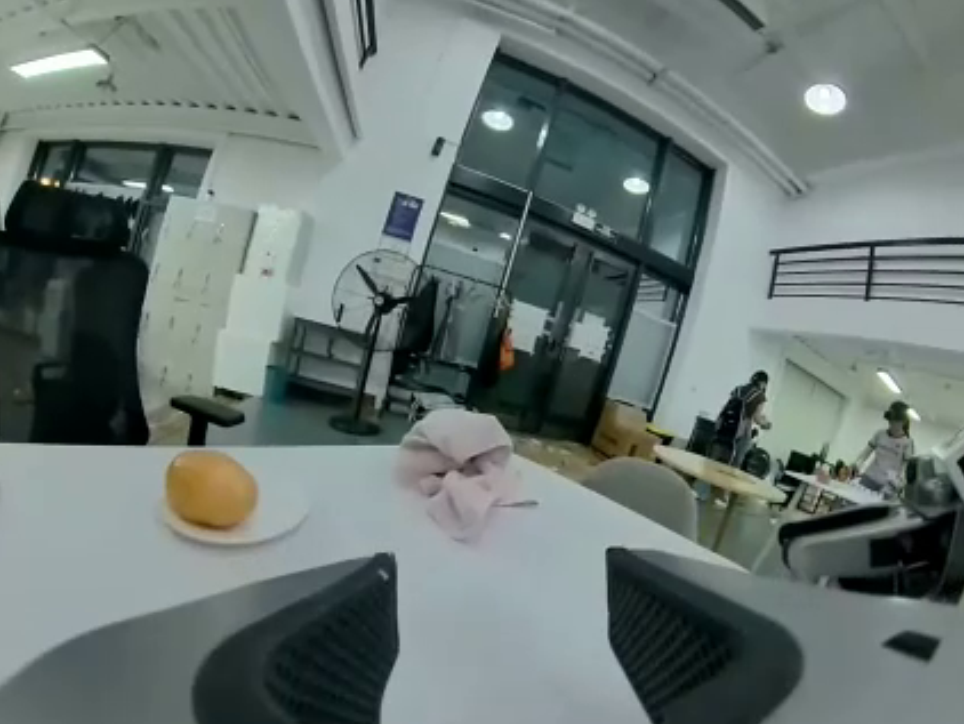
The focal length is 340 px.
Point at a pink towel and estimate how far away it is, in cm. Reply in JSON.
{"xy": [451, 455], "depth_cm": 44.6}
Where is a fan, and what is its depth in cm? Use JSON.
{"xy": [371, 284], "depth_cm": 243.2}
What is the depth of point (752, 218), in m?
4.084
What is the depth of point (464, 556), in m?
0.343
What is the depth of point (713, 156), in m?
3.833
